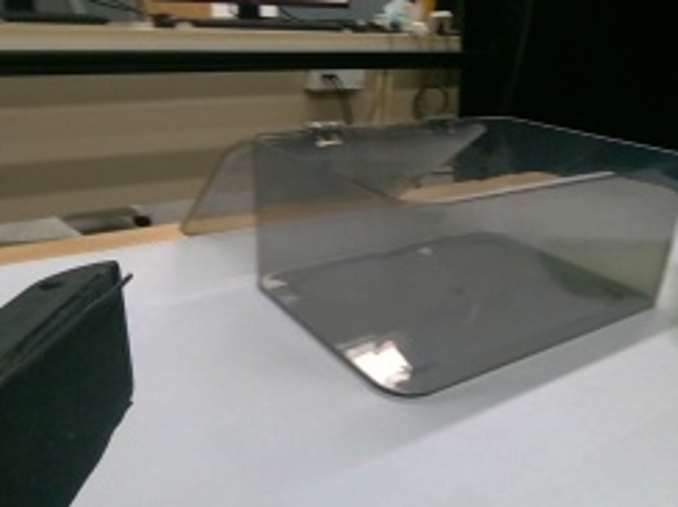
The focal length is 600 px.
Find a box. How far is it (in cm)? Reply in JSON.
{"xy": [466, 247], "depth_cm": 26.5}
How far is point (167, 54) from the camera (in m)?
1.111
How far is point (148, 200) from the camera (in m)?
1.501
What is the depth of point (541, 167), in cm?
44.8
